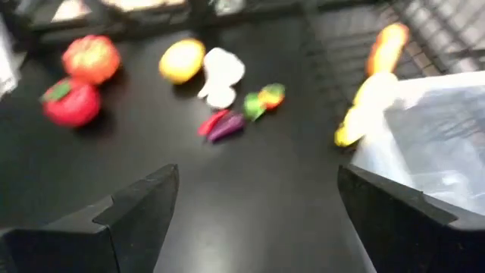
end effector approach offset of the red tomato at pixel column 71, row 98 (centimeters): 24.7
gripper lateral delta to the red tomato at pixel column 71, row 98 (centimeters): left: 25.2
